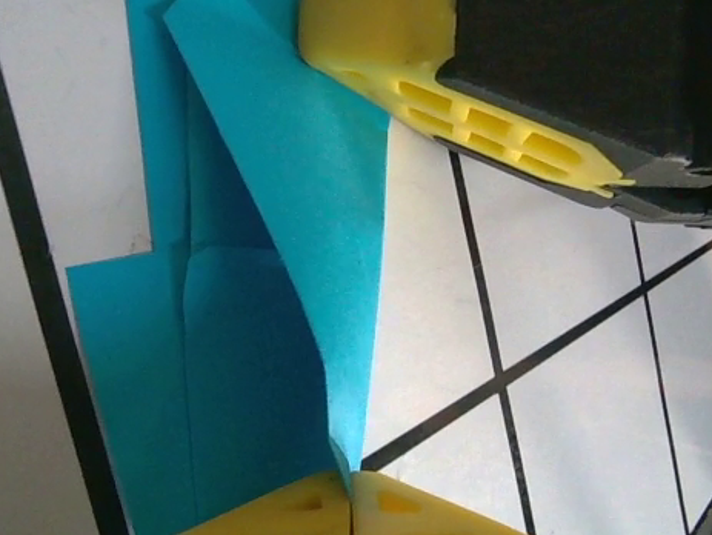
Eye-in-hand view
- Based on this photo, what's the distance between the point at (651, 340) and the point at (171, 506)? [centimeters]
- 19.3 centimeters.
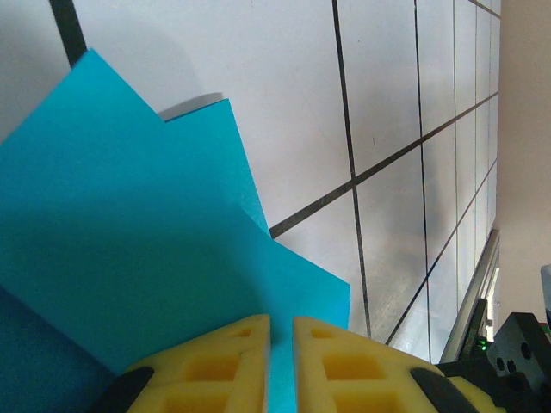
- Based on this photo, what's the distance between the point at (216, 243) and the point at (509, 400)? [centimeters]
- 13.1 centimeters.
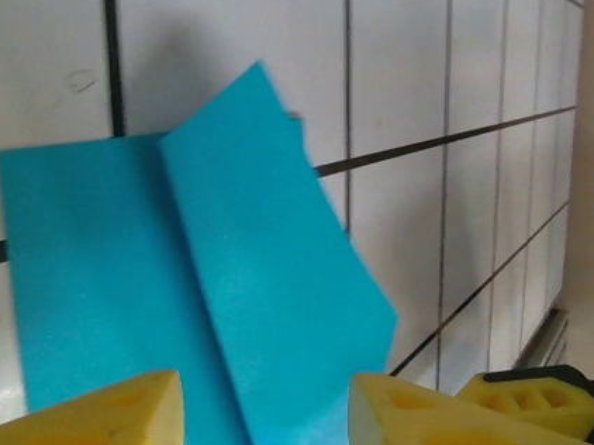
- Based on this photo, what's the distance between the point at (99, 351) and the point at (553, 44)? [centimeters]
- 47.8 centimeters.
